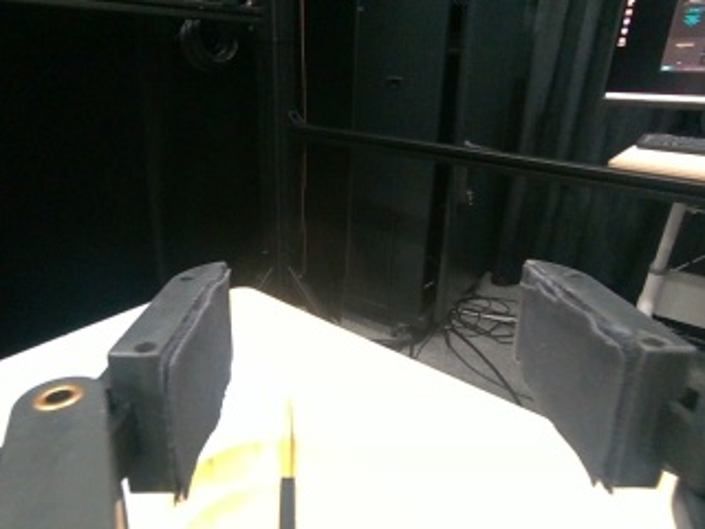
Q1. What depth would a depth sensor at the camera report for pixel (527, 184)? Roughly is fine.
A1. I'd estimate 2.0 meters.

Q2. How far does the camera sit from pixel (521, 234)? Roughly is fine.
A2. It's 2.1 meters away.

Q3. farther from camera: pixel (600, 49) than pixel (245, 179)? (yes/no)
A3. yes

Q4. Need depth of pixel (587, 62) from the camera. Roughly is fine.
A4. The camera is 1.7 meters from pixel (587, 62).

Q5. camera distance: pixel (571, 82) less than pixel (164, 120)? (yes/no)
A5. no

